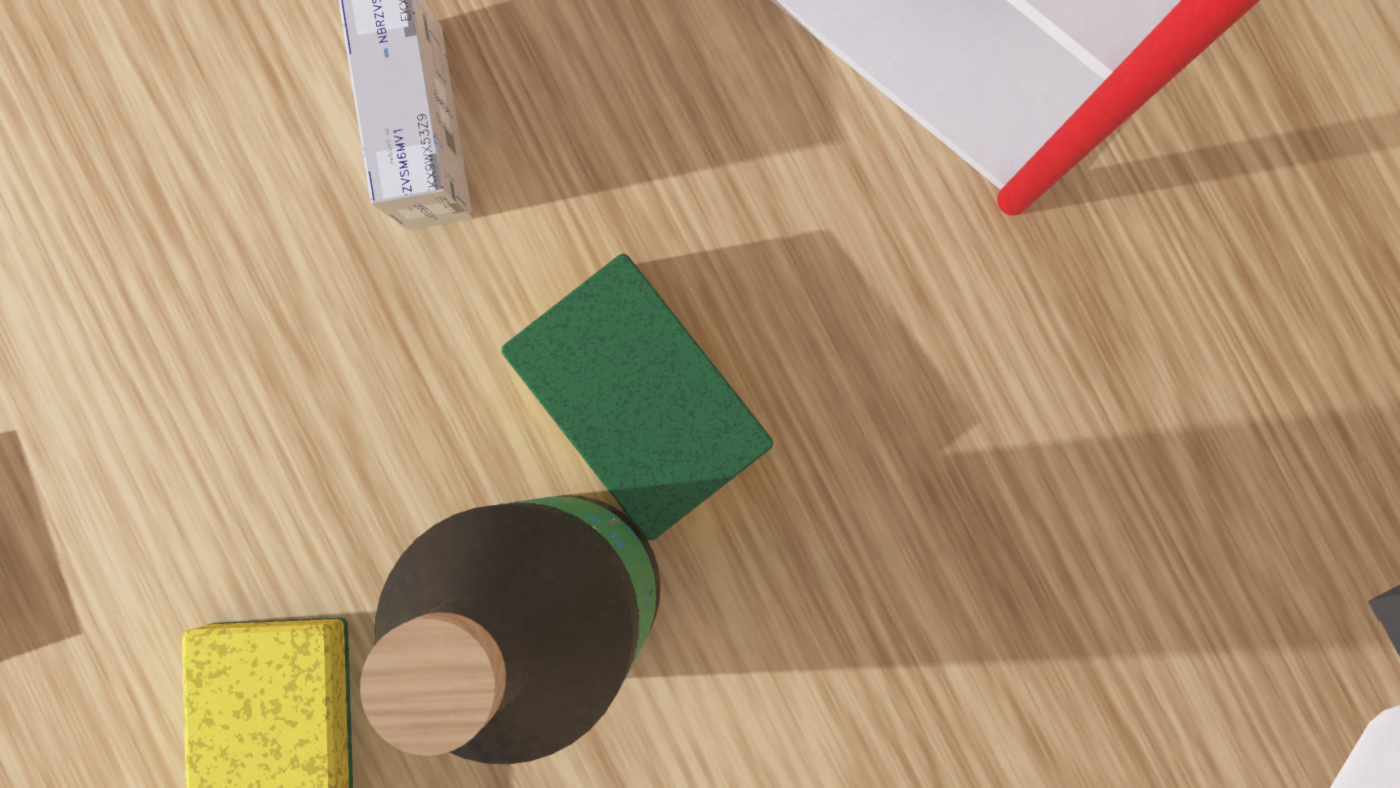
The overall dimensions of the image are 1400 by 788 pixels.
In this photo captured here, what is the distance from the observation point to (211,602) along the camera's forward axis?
656mm

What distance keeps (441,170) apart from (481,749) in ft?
0.781

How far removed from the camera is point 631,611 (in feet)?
1.559

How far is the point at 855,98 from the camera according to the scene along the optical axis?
0.661 m

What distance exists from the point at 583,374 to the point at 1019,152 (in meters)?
0.200

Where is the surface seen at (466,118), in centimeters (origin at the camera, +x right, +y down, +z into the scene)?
(-9.7, -11.5, 66.4)

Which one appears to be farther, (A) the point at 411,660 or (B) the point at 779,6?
(B) the point at 779,6

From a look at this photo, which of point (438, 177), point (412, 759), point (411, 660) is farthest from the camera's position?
point (412, 759)

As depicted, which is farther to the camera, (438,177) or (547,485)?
(547,485)

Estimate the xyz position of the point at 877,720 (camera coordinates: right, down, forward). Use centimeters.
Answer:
(7.2, 13.3, 64.8)

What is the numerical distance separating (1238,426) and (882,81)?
0.665ft

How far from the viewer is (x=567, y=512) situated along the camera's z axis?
0.505m

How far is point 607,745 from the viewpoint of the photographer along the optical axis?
0.650 m

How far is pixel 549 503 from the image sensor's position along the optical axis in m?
0.522

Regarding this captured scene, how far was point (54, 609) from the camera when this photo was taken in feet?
2.157

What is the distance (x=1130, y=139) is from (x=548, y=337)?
0.254 meters

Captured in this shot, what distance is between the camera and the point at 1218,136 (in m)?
0.657
